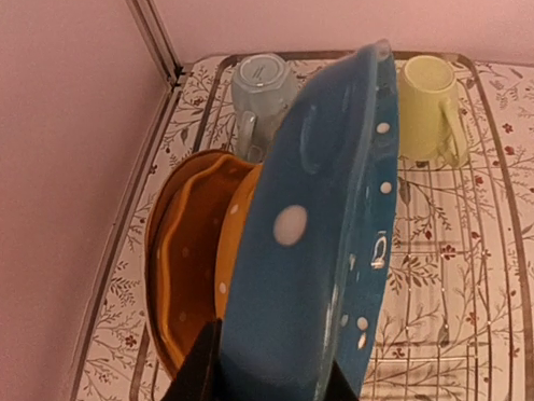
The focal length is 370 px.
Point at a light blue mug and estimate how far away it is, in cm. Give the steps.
Position in the image: (264, 81)
Edges: (236, 139), (279, 57)
Apparent size = √((279 − 236)² + (139 − 57)²) = 93 px
Actual size ≈ 9.9 cm
Distance from the camera = focal length × actual size ÷ apparent size = 370 × 9.9 ÷ 93 = 39.4 cm
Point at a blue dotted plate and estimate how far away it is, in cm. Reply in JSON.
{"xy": [309, 279], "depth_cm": 6.0}
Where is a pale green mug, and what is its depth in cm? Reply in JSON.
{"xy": [431, 132], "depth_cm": 35.8}
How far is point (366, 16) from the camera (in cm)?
52.0
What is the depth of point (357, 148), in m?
0.069
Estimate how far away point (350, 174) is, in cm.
6.6
